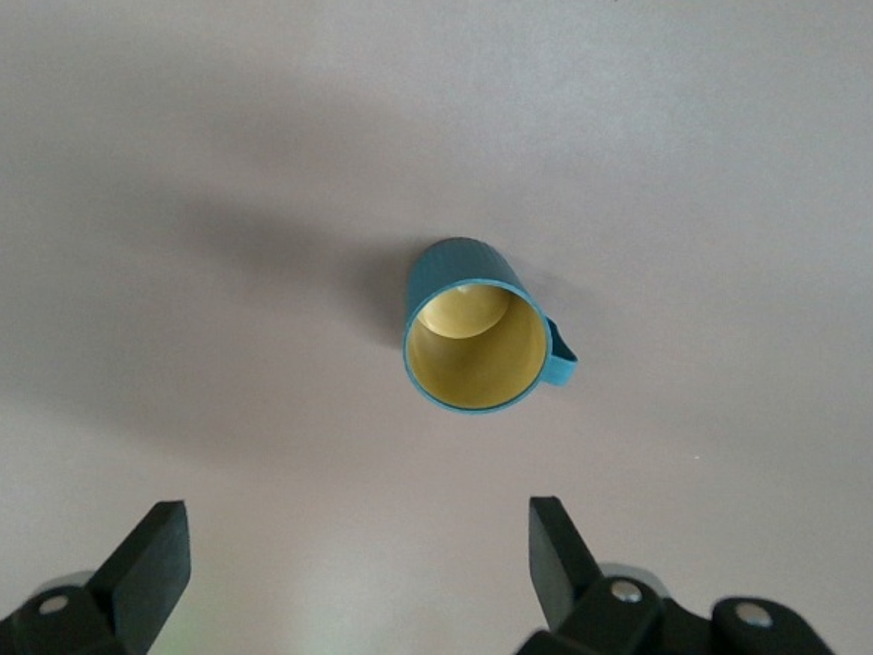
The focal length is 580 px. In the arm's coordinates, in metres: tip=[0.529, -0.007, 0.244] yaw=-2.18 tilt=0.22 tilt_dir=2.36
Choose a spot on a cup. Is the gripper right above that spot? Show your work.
Cup: pixel (481, 343)
Going straight down, the gripper lands at: (390, 266)
Error right in the picture ≈ 0.061 m
Error up in the picture ≈ -0.048 m
Picture right, in the arm's axes = (cos(yaw), sin(yaw)) = (cos(-2.18), sin(-2.18)) = (-0.572, -0.820)
Picture up, in the arm's axes = (-sin(yaw), cos(yaw)) = (0.820, -0.572)
Move = error right × picture right + error up × picture up = 0.061 × (-0.572, -0.820) + (-0.048) × (0.820, -0.572) = (-0.074, -0.023) m
Goal = tip + move = (0.529, -0.007) + (-0.074, -0.023) = (0.455, -0.030) m
Length of the move = √((-0.074)² + (-0.023)²) = 0.077 m
Lined up (within 0.02 m)? 0.077 ≥ 0.02, so no
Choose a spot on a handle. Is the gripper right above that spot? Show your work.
Handle: pixel (562, 361)
Going straight down, the gripper lands at: (390, 266)
Error right in the picture ≈ 0.102 m
Error up in the picture ≈ -0.038 m
Picture right, in the arm's axes = (cos(yaw), sin(yaw)) = (cos(-2.18), sin(-2.18)) = (-0.572, -0.820)
Picture up, in the arm's axes = (-sin(yaw), cos(yaw)) = (0.820, -0.572)
Move = error right × picture right + error up × picture up = 0.102 × (-0.572, -0.820) + (-0.038) × (0.820, -0.572) = (-0.090, -0.062) m
Goal = tip + move = (0.529, -0.007) + (-0.090, -0.062) = (0.439, -0.069) m
Length of the move = √((-0.090)² + (-0.062)²) = 0.109 m
Lined up (within 0.02 m)? 0.109 ≥ 0.02, so no
